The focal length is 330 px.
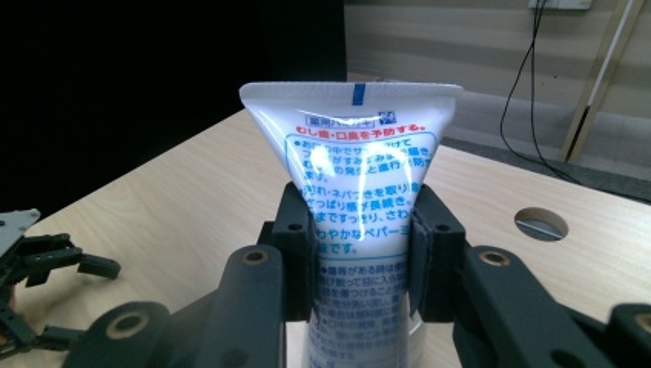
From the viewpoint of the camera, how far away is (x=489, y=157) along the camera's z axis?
4.921 ft

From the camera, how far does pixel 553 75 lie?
122.6 cm

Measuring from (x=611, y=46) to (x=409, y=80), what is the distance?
0.748m

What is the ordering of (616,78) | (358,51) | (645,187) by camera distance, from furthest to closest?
1. (358,51)
2. (645,187)
3. (616,78)

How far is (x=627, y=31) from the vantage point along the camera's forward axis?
1038mm

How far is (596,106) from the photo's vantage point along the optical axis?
120.4 cm

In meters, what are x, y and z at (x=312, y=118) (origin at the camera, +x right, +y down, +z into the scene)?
(-0.003, -0.018, 0.090)

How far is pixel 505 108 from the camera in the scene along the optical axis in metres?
1.406

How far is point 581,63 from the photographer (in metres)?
1.155

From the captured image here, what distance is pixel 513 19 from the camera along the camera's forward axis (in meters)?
1.187

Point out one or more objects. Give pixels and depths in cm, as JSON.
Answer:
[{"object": "white toothpaste tube", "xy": [353, 164], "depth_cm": 8.7}]

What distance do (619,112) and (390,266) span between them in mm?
1529

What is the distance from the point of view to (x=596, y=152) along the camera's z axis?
1.322 m

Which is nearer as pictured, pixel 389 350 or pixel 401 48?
pixel 389 350

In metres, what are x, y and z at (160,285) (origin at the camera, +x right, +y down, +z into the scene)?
(-0.180, 0.113, 0.364)

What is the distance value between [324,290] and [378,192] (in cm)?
2.9

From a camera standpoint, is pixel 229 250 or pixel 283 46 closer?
pixel 229 250

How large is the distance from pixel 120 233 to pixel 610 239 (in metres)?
0.565
